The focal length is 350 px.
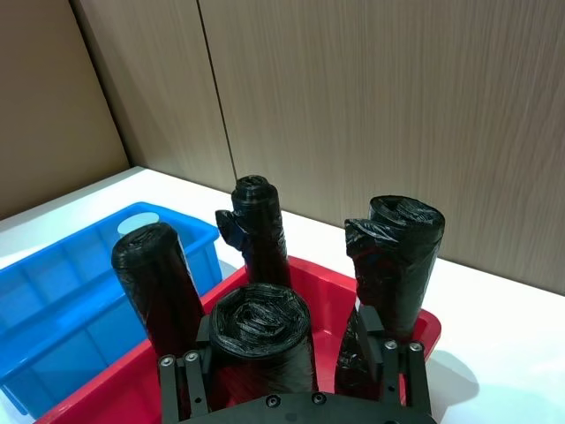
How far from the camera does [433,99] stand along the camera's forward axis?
0.341 meters

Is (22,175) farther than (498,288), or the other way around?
(22,175)

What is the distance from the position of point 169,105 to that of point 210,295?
1.539ft

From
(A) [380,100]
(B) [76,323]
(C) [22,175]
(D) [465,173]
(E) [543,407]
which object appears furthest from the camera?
(C) [22,175]

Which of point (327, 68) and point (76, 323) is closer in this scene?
point (76, 323)

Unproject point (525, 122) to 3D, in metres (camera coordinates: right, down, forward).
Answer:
(0.213, -0.078, 0.299)

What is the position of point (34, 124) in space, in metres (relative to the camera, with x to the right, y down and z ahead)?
(-0.508, -0.180, 0.710)

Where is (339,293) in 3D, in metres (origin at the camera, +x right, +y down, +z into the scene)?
(0.051, 0.071, 0.304)

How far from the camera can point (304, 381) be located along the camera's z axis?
6.35 inches

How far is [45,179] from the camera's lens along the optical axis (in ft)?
2.462

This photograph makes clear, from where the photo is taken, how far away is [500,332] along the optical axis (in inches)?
12.48

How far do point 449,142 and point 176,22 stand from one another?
446mm

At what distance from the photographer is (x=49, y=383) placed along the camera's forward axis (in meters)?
0.289

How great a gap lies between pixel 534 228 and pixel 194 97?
20.42 inches

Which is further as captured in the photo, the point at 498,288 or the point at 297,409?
the point at 498,288

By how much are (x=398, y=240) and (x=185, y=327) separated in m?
0.150

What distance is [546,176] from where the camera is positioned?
1.012 feet

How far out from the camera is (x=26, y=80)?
0.680 m

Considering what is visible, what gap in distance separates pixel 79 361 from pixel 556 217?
45.2 cm

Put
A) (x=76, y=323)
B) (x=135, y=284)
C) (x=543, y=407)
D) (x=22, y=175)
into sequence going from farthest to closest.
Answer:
(x=22, y=175) > (x=76, y=323) > (x=543, y=407) > (x=135, y=284)

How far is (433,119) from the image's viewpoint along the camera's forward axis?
1.148 ft

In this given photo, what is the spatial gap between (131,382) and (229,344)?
0.168 meters

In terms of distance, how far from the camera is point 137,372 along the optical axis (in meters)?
0.261
